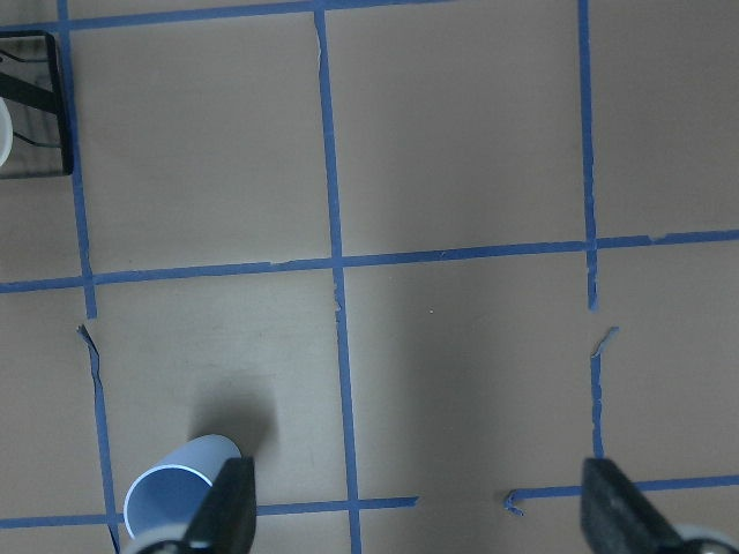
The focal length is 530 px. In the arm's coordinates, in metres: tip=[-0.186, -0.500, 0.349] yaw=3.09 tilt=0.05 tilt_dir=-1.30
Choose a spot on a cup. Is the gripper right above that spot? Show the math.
Cup: pixel (165, 496)
Spot straight below the gripper: (391, 316)
Error right in the image: about -0.202 m
Error up in the image: about -0.152 m
Image right, in the arm's axes = (cos(yaw), sin(yaw)) = (cos(3.09), sin(3.09)) = (-0.999, 0.052)
Image up, in the arm's axes = (-sin(yaw), cos(yaw)) = (-0.052, -0.999)
Move = error right * image right + error up * image up = -0.202 * (-0.999, 0.052) + (-0.152) * (-0.052, -0.999) = (0.210, 0.141) m
New position = tip + move = (-0.186, -0.500) + (0.210, 0.141) = (0.024, -0.359) m
Distance to move = sqrt(0.210^2 + 0.141^2) = 0.253 m
Lined up (within 0.02 m)? 0.253 >= 0.02, so no
